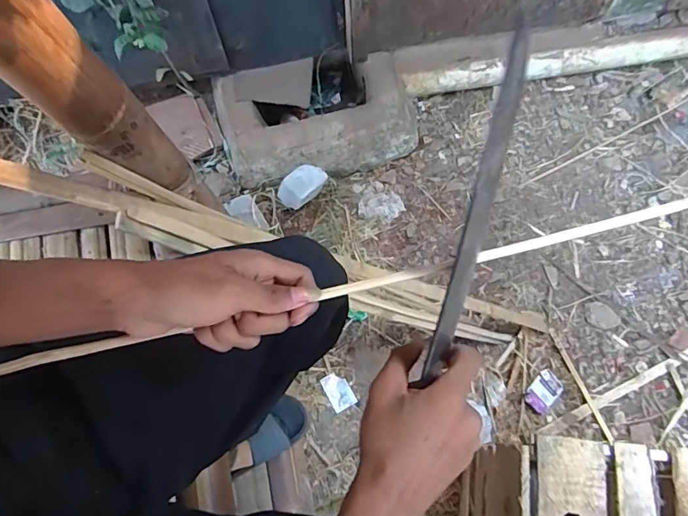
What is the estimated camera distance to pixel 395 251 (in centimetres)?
132.3

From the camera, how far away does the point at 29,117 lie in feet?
4.51

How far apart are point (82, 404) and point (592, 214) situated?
1343 millimetres

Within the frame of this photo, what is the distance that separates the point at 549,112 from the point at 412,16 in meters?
0.52

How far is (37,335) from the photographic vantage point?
13.09 inches

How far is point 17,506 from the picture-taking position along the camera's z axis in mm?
385

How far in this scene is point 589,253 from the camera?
1.32 metres

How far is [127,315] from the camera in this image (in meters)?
0.31

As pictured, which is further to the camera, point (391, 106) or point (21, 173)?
point (391, 106)

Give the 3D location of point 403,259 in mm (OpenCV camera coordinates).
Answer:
(162, 4, 1317)

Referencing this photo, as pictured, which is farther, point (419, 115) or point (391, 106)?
point (419, 115)

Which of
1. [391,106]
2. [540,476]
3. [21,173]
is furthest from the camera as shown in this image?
[391,106]

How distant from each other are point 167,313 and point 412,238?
107.9 centimetres

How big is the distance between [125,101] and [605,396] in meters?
1.22

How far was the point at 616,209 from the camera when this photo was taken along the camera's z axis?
1370 millimetres

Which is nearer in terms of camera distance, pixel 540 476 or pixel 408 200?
pixel 540 476

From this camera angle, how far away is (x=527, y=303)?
1.27m

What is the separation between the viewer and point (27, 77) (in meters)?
0.39

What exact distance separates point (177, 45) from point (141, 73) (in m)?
0.13

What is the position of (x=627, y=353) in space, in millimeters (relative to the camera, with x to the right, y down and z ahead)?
(716, 240, 1227)

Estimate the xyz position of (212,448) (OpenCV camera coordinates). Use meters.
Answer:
(-0.132, 0.192, 0.486)

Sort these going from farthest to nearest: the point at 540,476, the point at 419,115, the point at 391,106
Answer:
1. the point at 419,115
2. the point at 391,106
3. the point at 540,476

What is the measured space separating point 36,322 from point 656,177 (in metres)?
1.56
